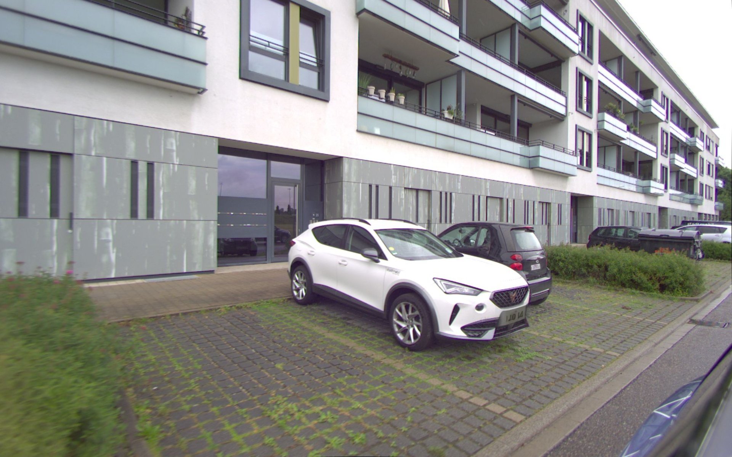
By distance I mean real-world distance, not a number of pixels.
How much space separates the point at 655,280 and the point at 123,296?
11171 millimetres

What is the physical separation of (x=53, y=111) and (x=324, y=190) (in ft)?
23.7

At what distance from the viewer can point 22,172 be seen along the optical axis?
7177mm

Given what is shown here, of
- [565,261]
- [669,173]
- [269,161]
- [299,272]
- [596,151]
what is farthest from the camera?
[669,173]

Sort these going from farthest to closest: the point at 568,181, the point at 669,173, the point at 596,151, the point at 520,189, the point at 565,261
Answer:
the point at 669,173, the point at 596,151, the point at 568,181, the point at 520,189, the point at 565,261

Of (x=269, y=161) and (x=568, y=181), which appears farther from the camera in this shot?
(x=568, y=181)

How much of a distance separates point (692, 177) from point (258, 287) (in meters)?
65.3

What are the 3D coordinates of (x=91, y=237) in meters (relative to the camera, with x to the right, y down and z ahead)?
(-5.51, 0.26, 7.75)

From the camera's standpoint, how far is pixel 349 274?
5600mm

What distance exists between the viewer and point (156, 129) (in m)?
8.48

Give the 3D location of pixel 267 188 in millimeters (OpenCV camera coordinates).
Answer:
(-2840, -1031, 11442)

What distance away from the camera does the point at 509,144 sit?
18443 mm

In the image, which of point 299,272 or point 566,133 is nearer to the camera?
point 299,272

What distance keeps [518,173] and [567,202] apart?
6.05 m

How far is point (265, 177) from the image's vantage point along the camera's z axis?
11.3m

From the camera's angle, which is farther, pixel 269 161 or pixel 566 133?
pixel 566 133

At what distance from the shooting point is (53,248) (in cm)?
746

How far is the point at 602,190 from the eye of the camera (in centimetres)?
2668

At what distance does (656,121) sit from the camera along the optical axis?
37.3 meters

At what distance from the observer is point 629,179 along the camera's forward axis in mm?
30621

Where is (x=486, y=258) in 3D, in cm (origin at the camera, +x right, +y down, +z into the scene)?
(184, 49, 555)

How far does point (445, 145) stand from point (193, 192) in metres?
9.93

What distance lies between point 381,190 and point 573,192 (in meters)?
18.2
